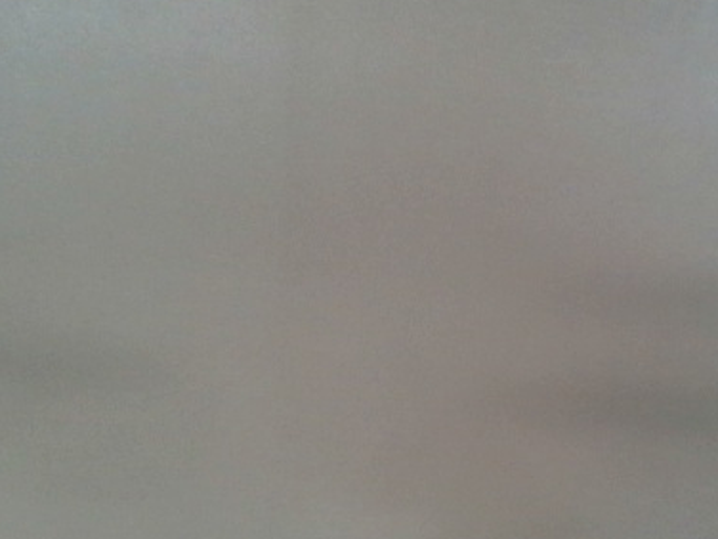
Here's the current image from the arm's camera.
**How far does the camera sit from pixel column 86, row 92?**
570mm.

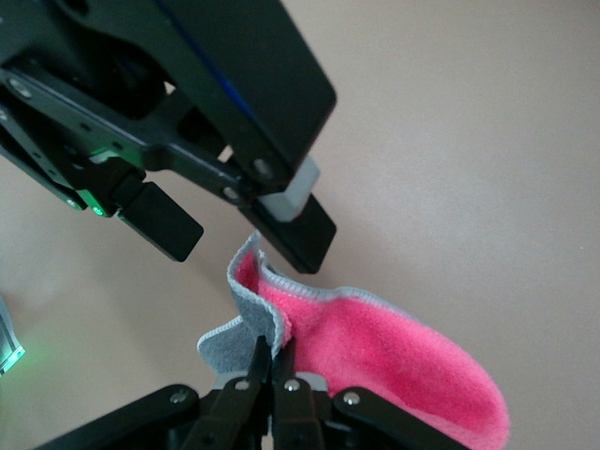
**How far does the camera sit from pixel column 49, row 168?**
167mm.

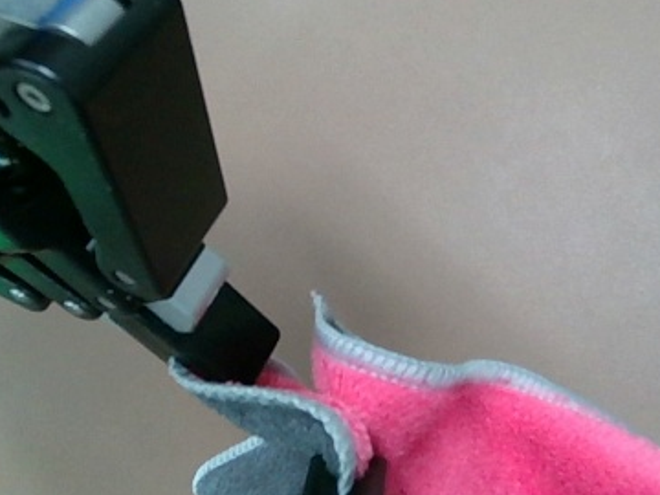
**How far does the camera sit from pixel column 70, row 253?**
214mm.

